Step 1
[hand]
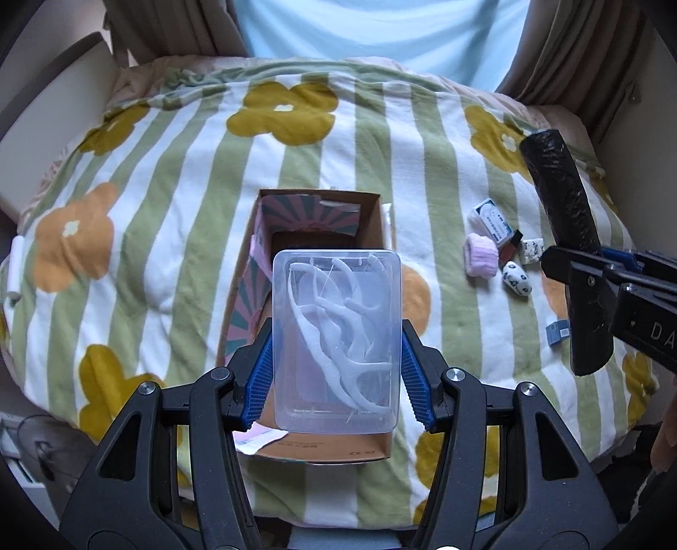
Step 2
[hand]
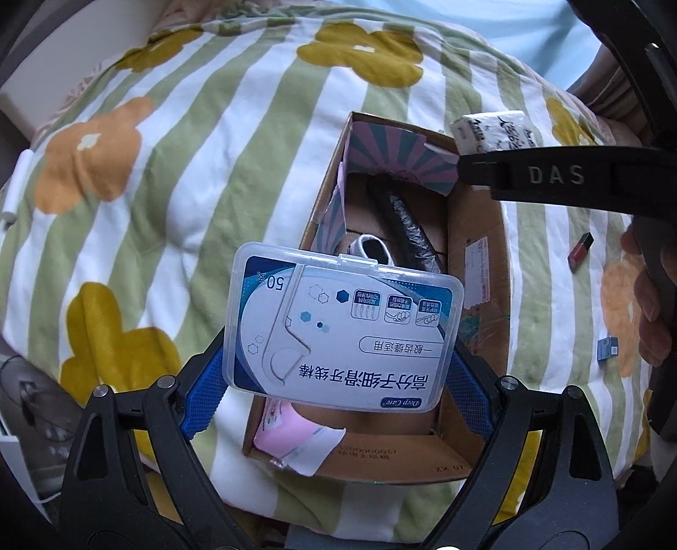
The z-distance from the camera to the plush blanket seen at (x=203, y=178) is 25.4 centimeters.
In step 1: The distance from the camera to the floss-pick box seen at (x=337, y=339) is 10.1 centimeters.
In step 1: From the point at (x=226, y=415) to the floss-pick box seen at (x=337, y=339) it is 5.3 centimeters.
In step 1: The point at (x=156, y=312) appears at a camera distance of 30.5 centimeters.
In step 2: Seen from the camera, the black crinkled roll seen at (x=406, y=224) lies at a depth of 25.7 centimeters.
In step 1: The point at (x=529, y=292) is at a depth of 37.0 centimeters.
